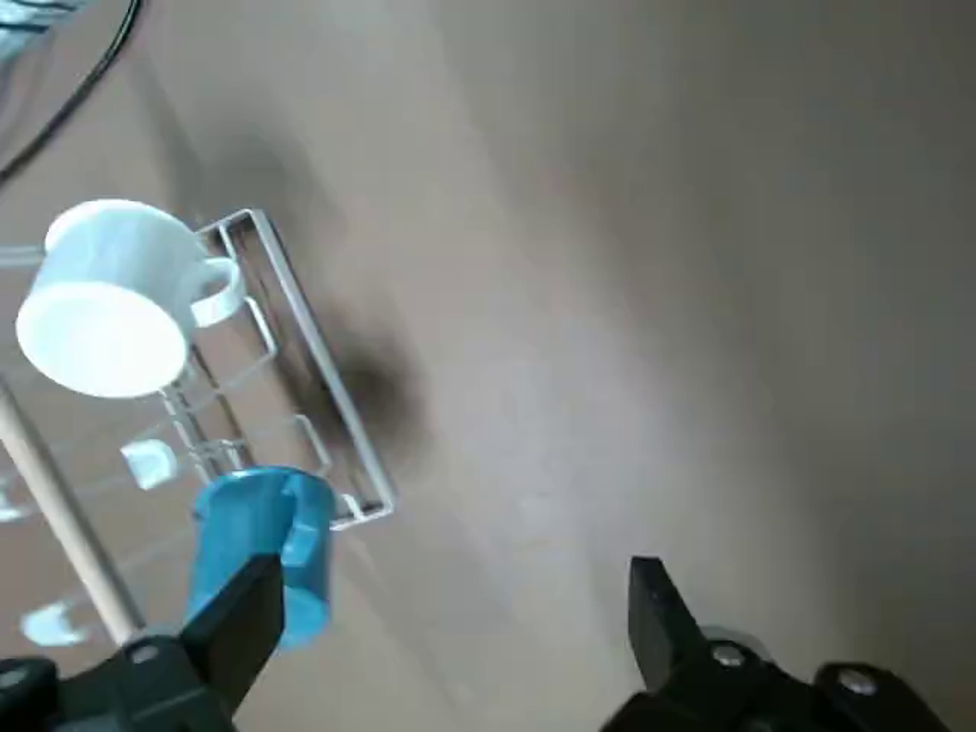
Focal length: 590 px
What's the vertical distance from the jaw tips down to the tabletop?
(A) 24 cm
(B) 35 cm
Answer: (A)
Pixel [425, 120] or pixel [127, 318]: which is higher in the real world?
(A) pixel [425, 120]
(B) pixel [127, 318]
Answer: (B)
